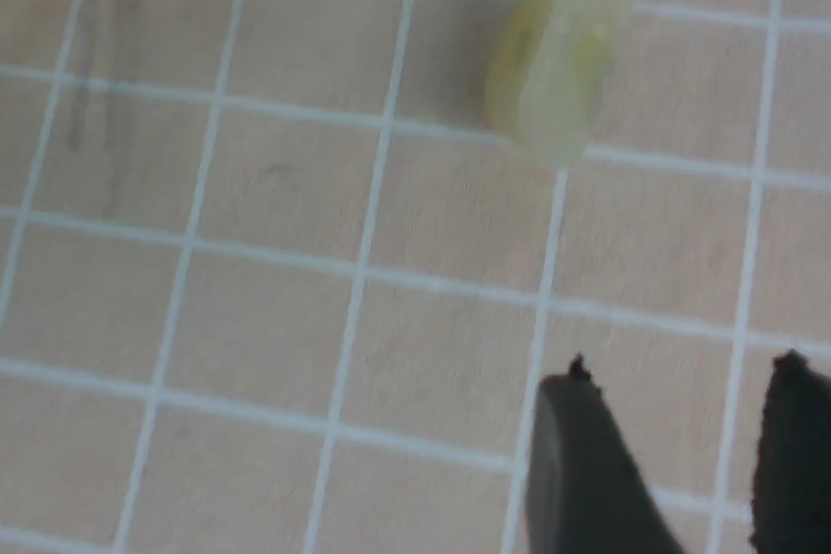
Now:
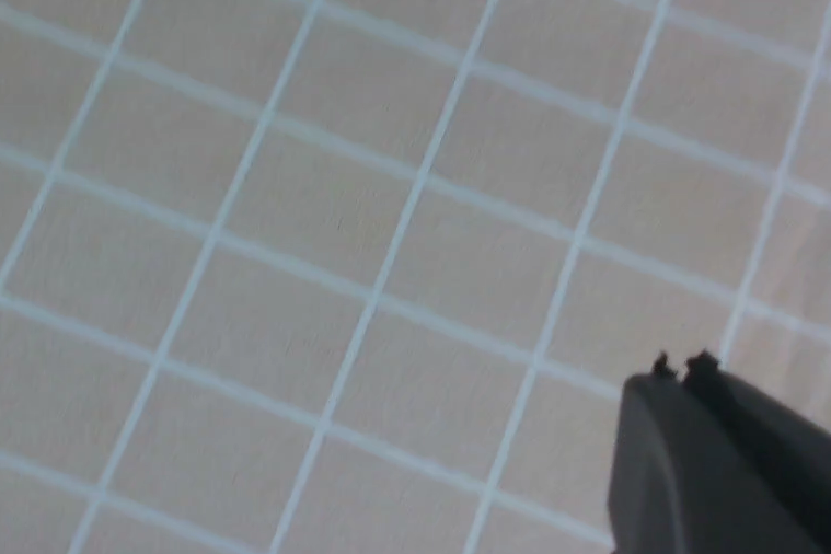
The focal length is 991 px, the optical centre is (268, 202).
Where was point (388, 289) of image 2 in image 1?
out of view
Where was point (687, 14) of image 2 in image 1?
[757, 328]
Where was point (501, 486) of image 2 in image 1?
out of view
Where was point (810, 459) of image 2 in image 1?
on the gripper
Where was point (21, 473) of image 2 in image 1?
out of view
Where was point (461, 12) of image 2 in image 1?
[496, 391]
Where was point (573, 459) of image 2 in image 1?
out of view
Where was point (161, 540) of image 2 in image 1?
out of view
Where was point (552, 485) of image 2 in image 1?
out of view
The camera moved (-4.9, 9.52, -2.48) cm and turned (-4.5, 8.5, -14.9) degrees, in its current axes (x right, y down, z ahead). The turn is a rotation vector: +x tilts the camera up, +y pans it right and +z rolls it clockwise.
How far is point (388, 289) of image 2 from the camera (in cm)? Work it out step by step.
Match in image 1: out of view, so can't triangulate
Depth: about 28.0 cm
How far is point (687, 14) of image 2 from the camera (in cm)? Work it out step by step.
Match in image 1: (757, 328)
Lens distortion: small
Corrected for the turn = (757, 328) rotated by (4.5, -8.5, 14.9) degrees = (548, 340)
Disparity in y = 340 - 14 = 326 px
Pixels from centre = 340 - 202 = 138 px
Depth = (focal length * move down - pixels from centre * move ahead) / disparity = (991 * 9.52 - 138 * (-2.48)) / 326 = (9434.32 - (-342.24)) / 326 = 9776.56 / 326 = 30.0 cm
